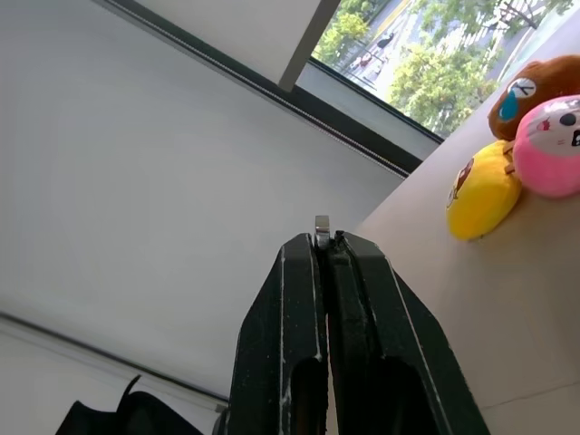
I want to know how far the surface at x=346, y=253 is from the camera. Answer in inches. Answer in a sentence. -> The depth is 3.2 inches.
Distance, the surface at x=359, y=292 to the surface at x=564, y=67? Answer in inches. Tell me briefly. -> Approximately 14.9 inches.
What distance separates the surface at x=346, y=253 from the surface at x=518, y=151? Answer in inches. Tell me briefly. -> About 11.8 inches.
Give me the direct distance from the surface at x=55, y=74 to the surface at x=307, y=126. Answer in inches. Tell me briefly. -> About 25.6 inches.
